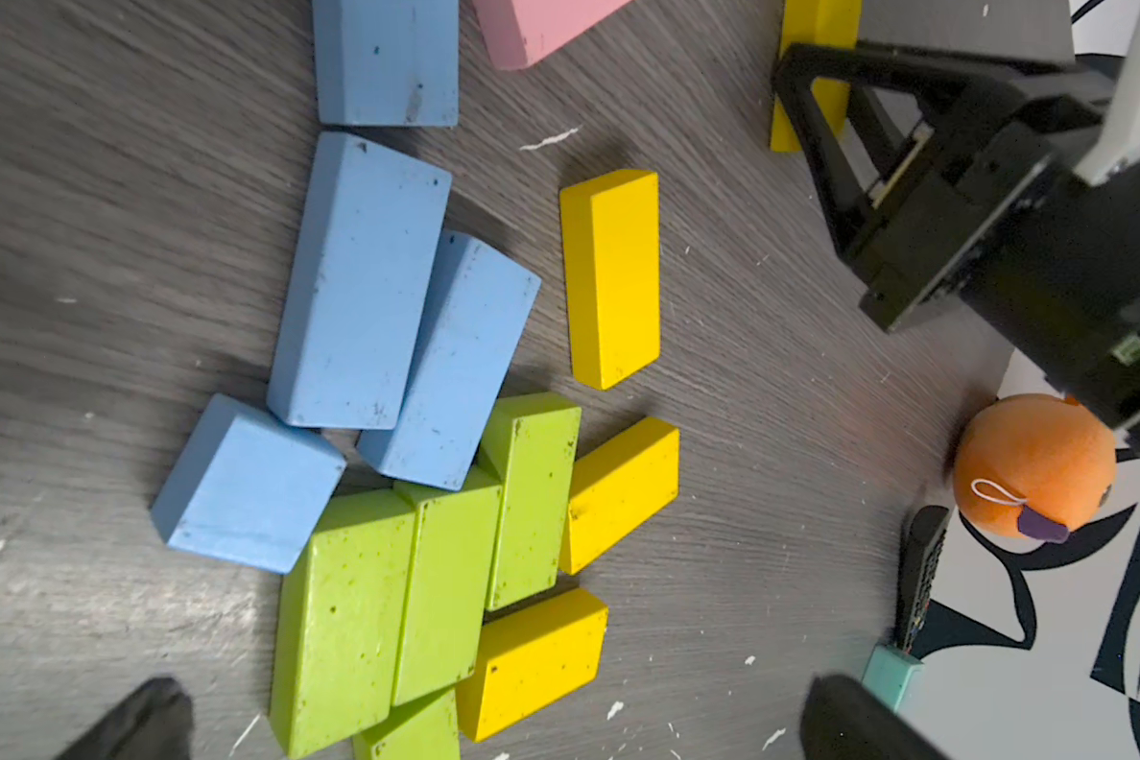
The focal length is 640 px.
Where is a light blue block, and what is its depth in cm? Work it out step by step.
Location: (253, 477)
Edges: (178, 457), (314, 527)
Apparent size = √((314 − 178)² + (527 − 457)²) = 153 px
Physical size ≈ 3.3 cm
Distance = focal length × physical size / apparent size = 640 × 3.3 / 153 = 13.8 cm
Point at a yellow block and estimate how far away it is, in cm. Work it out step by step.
Location: (605, 209)
Edges: (608, 173), (616, 383)
Apparent size = √((616 − 608)² + (383 − 173)²) = 210 px
Physical size ≈ 6.4 cm
Distance = focal length × physical size / apparent size = 640 × 6.4 / 210 = 19.5 cm
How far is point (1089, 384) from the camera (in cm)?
17.9
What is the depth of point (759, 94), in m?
0.254
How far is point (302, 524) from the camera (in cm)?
15.0
